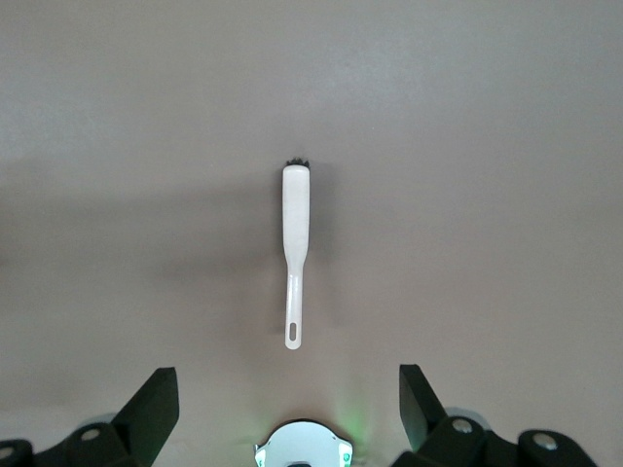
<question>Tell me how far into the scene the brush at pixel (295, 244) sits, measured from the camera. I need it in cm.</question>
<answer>about 57.0 cm</answer>
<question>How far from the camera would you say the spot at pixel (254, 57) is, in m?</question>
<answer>about 0.533 m</answer>
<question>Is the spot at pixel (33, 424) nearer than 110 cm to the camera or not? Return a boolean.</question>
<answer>true</answer>
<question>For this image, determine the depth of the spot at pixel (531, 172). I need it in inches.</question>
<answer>about 22.7 in</answer>
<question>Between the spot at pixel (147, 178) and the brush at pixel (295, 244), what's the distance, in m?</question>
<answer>about 0.254 m</answer>
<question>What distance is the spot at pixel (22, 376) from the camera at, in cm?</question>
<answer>about 69.6 cm</answer>
